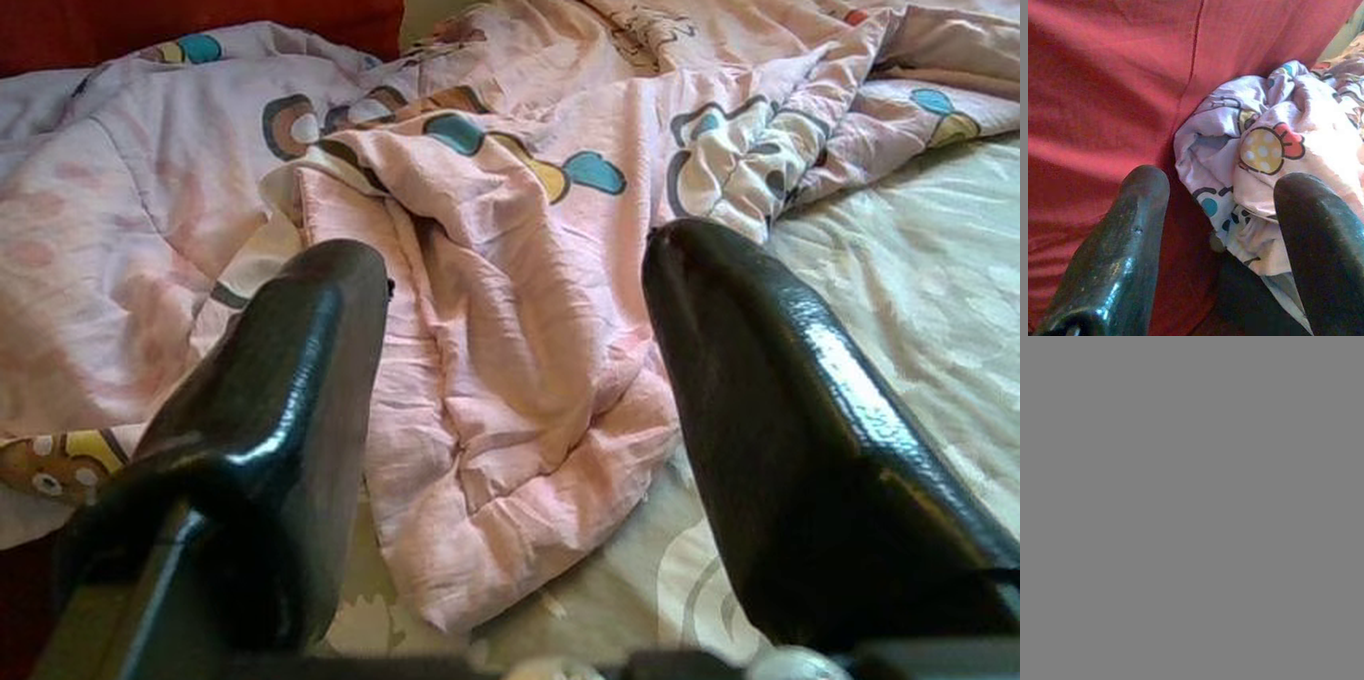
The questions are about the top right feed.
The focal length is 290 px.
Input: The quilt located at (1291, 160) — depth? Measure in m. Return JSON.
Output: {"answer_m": 0.360}
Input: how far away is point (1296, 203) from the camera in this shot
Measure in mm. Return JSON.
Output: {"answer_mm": 86}
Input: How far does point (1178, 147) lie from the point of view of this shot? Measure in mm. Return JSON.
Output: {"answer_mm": 429}
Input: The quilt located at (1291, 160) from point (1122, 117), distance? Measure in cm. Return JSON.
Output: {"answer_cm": 21.5}
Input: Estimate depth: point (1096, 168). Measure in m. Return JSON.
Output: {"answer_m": 0.285}
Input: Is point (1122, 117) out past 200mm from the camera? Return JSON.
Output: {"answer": true}
